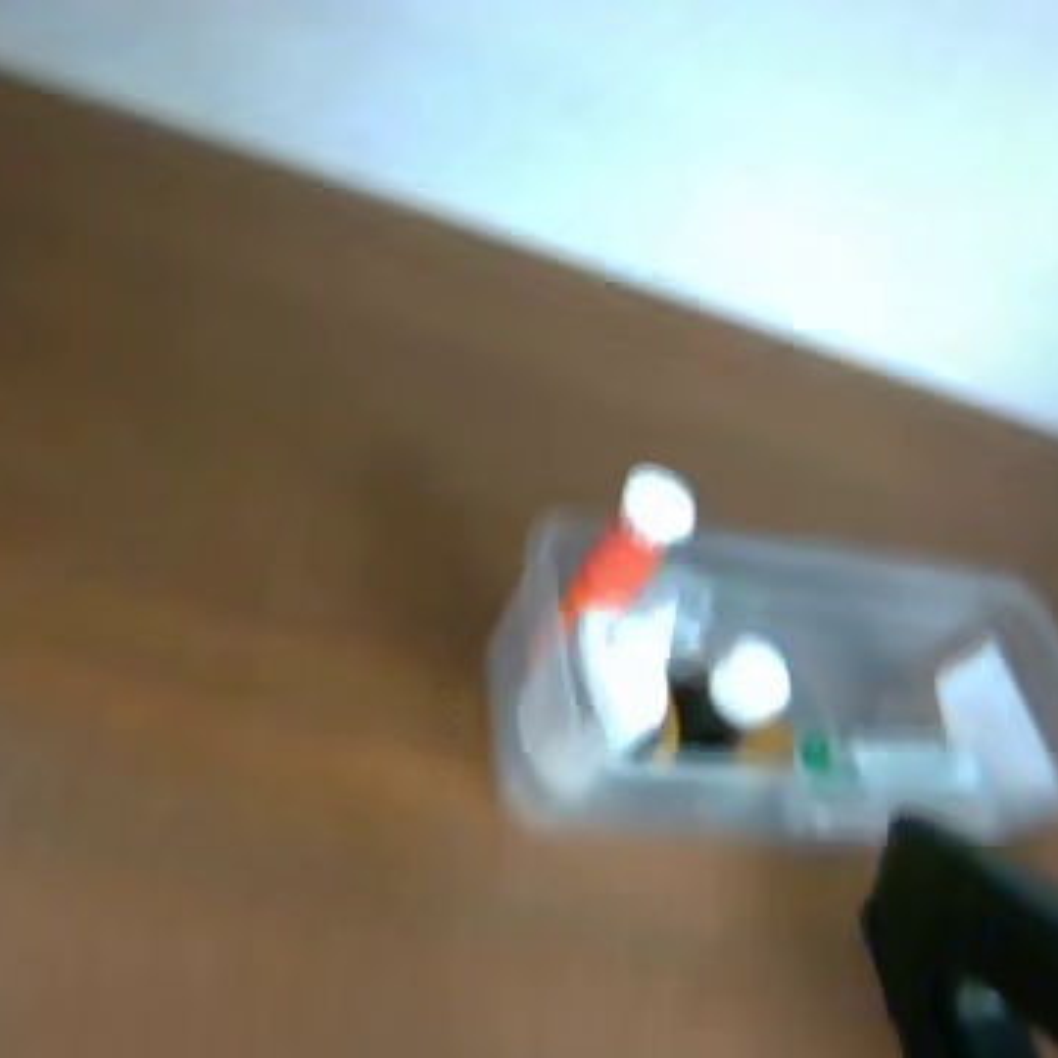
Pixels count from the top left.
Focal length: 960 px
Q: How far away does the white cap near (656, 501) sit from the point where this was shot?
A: 436mm
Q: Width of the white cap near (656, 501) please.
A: 35mm
